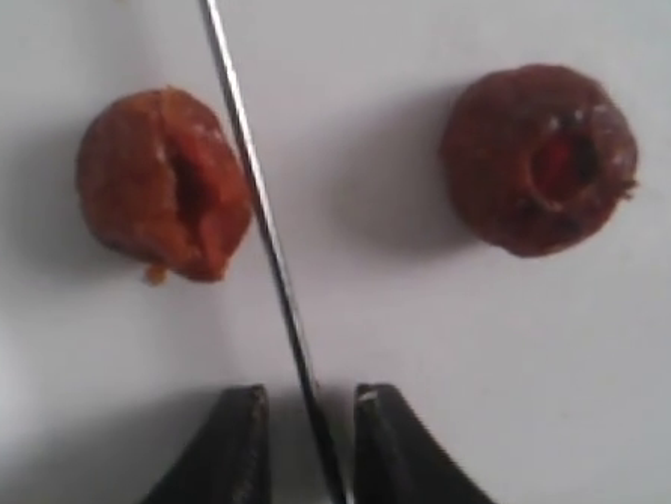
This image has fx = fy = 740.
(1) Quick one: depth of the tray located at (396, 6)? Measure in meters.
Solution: Roughly 0.111 m from the viewpoint.
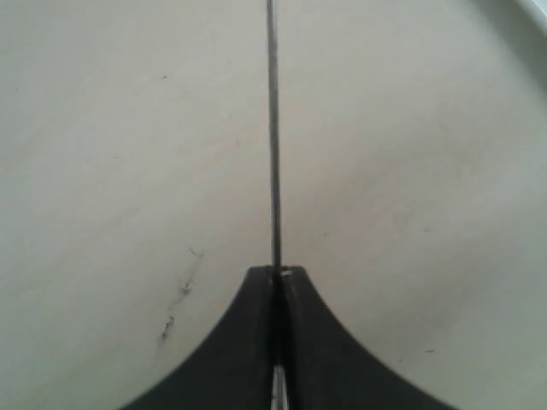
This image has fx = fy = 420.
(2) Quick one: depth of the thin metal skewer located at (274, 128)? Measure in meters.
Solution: Roughly 0.247 m from the viewpoint.
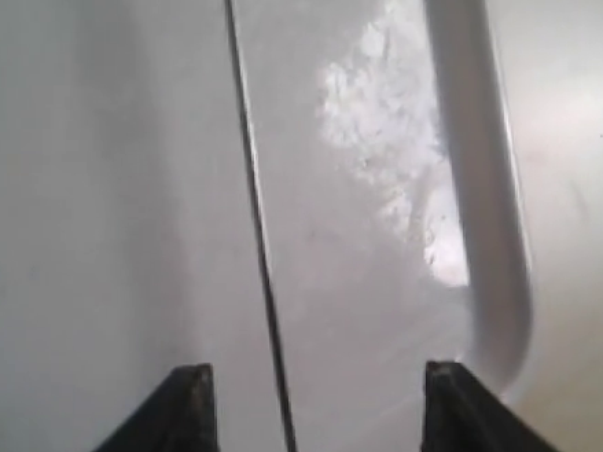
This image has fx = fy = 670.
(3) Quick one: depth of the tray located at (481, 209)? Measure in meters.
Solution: Roughly 0.212 m from the viewpoint.
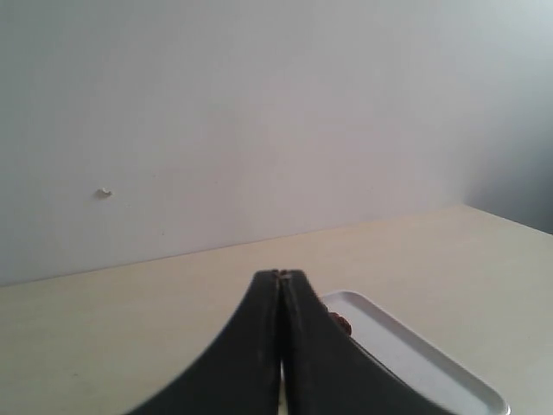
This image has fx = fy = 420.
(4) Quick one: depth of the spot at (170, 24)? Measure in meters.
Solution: Roughly 0.600 m from the viewpoint.
